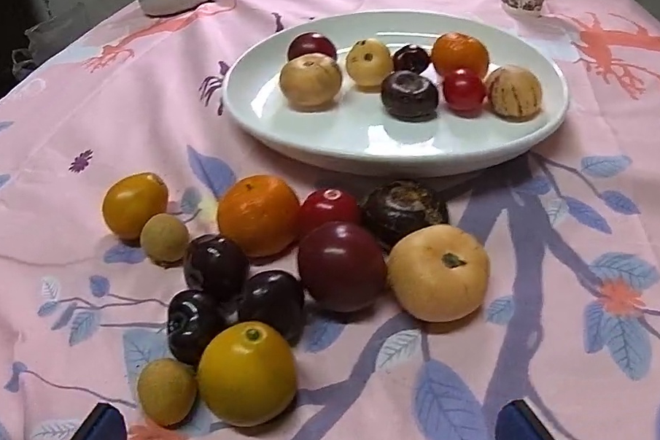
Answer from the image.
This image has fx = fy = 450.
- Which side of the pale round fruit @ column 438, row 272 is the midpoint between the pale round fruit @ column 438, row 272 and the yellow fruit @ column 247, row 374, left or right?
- Left.
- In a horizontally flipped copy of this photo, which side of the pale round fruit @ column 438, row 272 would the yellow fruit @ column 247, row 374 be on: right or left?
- Right.
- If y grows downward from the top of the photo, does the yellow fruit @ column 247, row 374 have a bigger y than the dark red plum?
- Yes.
